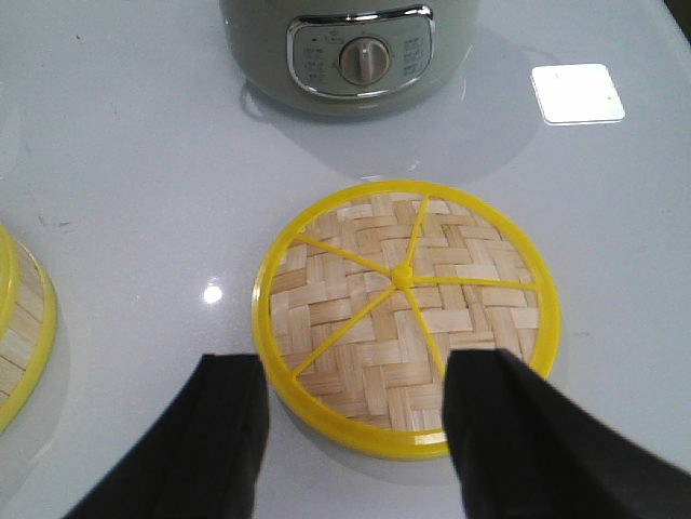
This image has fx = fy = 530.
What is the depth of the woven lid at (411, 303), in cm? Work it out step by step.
Actual span ~ 22.1 cm
Edge pixels: (285, 401), (513, 225)
Span in pixels = sqrt((513 - 285)**2 + (401 - 225)**2) = 288 px
Distance from the camera = focal length * actual span / span in pixels = 530 * 22.1 / 288 = 40.7 cm
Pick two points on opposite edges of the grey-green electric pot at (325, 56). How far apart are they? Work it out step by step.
Actual span ~ 21.6 cm
Edge pixels: (234, 57), (465, 57)
Span in pixels = 465 - 234 = 231 px
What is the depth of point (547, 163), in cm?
48.3
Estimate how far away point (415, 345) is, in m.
0.353
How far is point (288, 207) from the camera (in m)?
0.467
